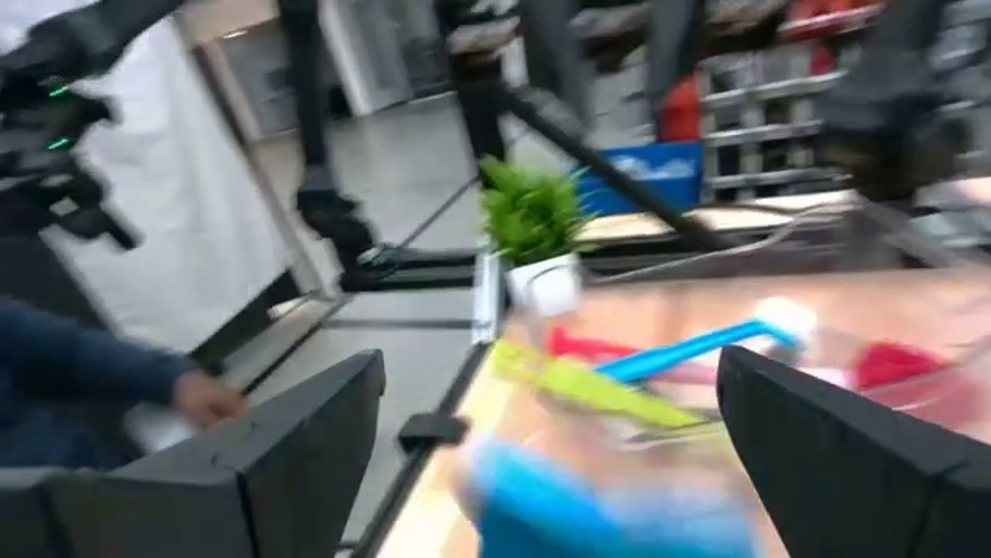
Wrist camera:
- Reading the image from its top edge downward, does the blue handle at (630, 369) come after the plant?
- Yes
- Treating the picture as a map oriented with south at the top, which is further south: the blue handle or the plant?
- The plant
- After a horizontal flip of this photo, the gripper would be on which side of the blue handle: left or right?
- Right
